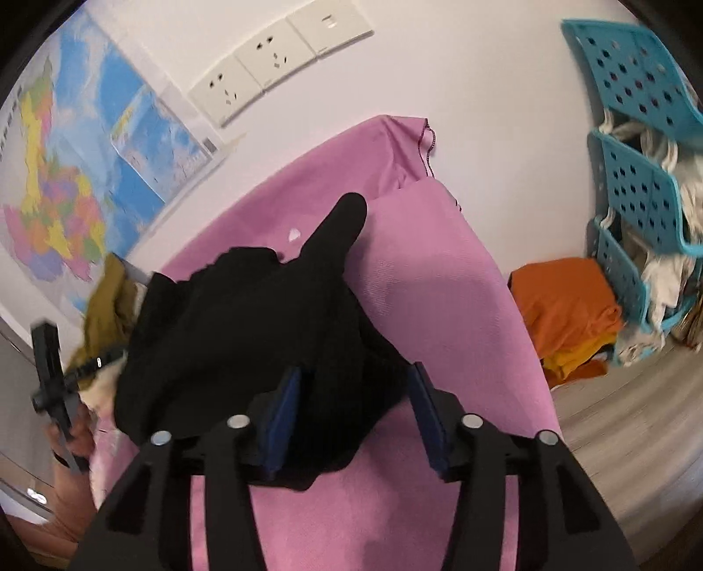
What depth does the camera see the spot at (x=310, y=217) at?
Maybe 393 millimetres.
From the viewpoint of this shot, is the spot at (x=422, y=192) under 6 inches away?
Nope
